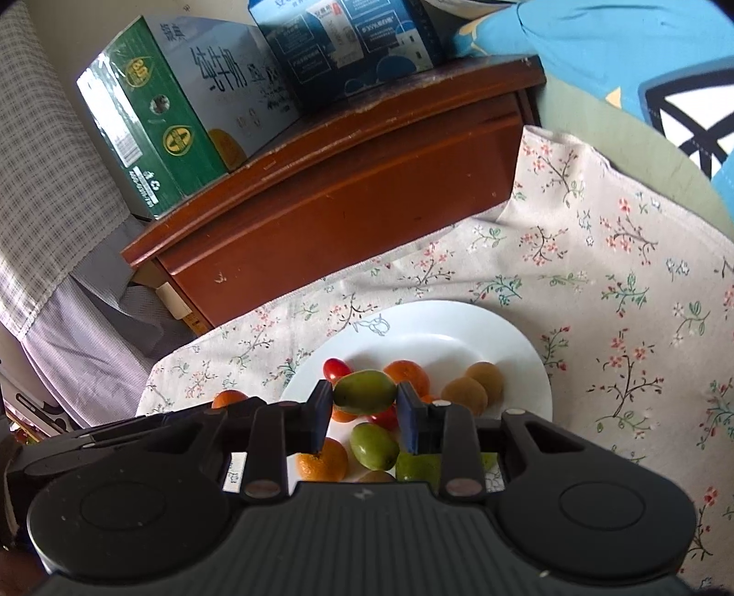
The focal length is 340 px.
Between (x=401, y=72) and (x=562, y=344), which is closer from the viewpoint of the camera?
(x=562, y=344)

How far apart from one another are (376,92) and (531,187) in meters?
0.21

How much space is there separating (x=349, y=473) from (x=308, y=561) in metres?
0.18

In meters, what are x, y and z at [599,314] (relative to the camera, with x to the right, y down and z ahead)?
(0.178, 0.004, 0.211)

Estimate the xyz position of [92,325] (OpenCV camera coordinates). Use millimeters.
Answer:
(-464, 29, 452)

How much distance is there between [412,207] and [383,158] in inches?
2.40

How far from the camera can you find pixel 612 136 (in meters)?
0.18

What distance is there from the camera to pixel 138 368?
51.1 cm

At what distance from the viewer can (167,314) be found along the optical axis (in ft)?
1.82

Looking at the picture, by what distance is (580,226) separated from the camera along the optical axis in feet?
0.85

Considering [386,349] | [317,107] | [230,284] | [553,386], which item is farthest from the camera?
[317,107]

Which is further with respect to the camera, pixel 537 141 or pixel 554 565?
pixel 537 141

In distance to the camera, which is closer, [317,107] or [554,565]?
[554,565]

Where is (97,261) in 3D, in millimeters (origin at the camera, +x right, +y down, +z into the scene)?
(-469, -84, 465)

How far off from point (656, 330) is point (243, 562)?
266 mm

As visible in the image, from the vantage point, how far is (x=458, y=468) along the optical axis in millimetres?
64

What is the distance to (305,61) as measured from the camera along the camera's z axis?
1.407 feet

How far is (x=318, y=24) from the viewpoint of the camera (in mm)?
374

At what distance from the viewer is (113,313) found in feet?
1.56

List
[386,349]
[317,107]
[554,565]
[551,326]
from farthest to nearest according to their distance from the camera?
[317,107]
[386,349]
[551,326]
[554,565]

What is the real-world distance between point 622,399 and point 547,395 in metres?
0.06

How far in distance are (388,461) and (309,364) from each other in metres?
0.12

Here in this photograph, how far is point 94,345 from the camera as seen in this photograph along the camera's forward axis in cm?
47.0
